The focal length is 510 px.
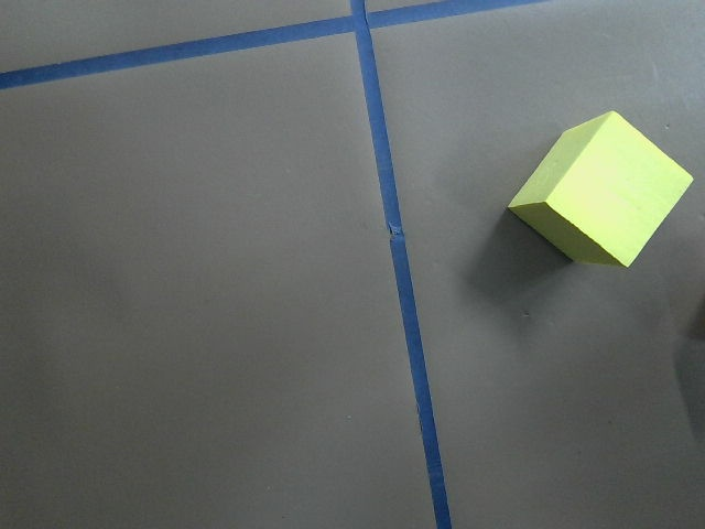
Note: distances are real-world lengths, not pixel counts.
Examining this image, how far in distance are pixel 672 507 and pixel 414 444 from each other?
18.5 centimetres

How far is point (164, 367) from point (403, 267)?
0.166m

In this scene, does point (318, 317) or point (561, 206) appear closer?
point (561, 206)

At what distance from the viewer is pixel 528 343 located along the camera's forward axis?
33.8 cm

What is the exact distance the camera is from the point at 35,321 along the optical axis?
1.056ft

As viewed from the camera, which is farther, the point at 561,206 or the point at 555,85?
the point at 555,85

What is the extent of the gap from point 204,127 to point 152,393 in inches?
6.79

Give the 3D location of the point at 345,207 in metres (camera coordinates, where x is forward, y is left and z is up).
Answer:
(0.328, 0.005, 0.038)

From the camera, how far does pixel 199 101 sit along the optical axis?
0.319 m

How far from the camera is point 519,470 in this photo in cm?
34.2

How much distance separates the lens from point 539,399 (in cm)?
34.0

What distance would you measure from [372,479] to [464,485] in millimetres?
61

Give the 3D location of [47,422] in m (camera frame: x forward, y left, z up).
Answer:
(0.326, 0.195, -0.099)

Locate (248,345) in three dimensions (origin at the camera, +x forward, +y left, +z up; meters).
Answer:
(0.329, 0.067, -0.050)

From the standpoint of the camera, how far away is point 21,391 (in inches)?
12.74

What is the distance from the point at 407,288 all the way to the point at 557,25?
0.637 ft

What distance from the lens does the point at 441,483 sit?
13.40 inches

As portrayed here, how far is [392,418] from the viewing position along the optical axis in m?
0.336

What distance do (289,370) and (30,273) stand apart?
6.81 inches

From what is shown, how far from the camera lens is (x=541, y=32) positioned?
1.075ft

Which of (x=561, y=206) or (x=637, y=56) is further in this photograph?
(x=637, y=56)
